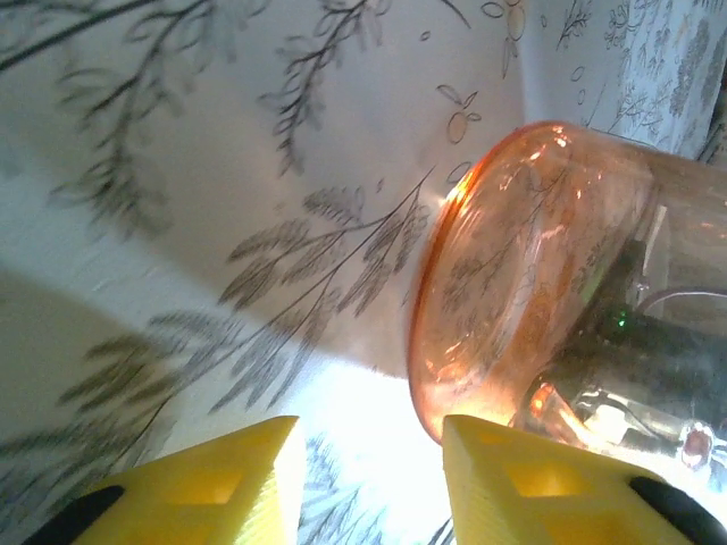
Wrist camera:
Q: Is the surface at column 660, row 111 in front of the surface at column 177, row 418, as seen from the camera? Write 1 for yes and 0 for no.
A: 0
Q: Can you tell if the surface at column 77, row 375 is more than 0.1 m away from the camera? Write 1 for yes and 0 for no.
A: 0
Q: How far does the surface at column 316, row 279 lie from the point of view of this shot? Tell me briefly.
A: Approximately 0.094 m.
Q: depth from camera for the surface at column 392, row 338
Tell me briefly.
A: Roughly 0.121 m from the viewpoint.
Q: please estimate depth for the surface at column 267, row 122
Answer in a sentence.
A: I'd say 0.075 m.
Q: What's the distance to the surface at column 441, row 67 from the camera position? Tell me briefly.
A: Somewhere near 0.104 m.
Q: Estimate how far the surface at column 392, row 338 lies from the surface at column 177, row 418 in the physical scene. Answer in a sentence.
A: I'd say 0.059 m.
